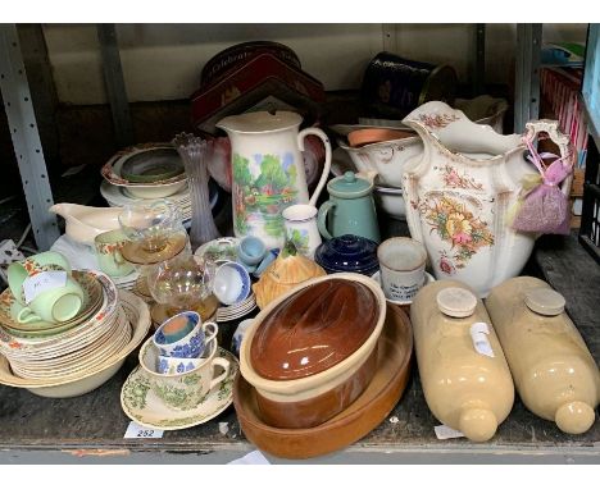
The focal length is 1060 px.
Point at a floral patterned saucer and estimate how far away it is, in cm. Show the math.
Location: (169, 416)
Edge pixels: (122, 407), (232, 393)
Span in the image = sqrt((232 - 122)^2 + (407 - 393)^2) = 111 px
Actual span: about 16.4 cm
Depth = focal length * actual span / span in the image = 1060 * 16.4 / 111 = 156.6 cm
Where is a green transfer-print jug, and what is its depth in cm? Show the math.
Location: (268, 172)
Edge pixels: (264, 243), (272, 114)
Span in the image = sqrt((272 - 264)^2 + (243 - 114)^2) = 129 px
Actual span: about 22.8 cm
Depth = focal length * actual span / span in the image = 1060 * 22.8 / 129 = 187.3 cm
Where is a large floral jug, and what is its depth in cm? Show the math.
Location: (472, 193)
Edge pixels: (459, 112), (482, 296)
Span in the image = sqrt((482 - 459)^2 + (296 - 112)^2) = 185 px
Actual span: about 29.8 cm
Depth = focal length * actual span / span in the image = 1060 * 29.8 / 185 = 170.7 cm
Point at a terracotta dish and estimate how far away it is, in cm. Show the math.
Location: (346, 417)
Edge pixels: (258, 447), (410, 356)
Span in the image = sqrt((410 - 258)^2 + (447 - 356)^2) = 177 px
Actual span: about 25.0 cm
Depth = focal length * actual span / span in the image = 1060 * 25.0 / 177 = 149.7 cm
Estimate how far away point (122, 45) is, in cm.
240.5
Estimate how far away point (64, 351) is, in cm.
155.3
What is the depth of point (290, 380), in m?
1.423
